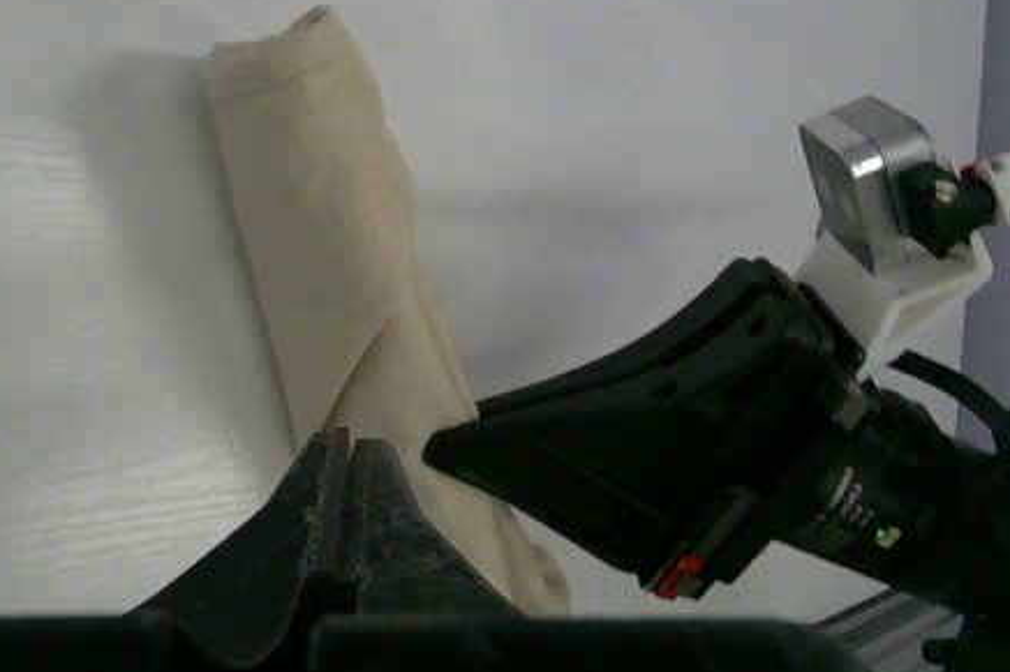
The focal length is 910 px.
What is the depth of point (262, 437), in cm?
34.7
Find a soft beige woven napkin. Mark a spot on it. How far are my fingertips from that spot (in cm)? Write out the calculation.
Where the fingertips would meet: at (352, 448), depth ≈ 14.9 cm
Soft beige woven napkin: at (317, 174), depth ≈ 28.0 cm
Forward = object depth - fingertip depth = 28.0 - 14.9 = 13.1 cm
Right of the fingertips ≈ -1.6 cm
Down from the fingertips ≈ -7.1 cm
Straight-line distance = √(forward² + right² + down²) = √(13.1² + (-1.6)² + (-7.1)²) = 15.0 cm
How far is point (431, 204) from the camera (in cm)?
38.5
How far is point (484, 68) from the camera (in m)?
0.397
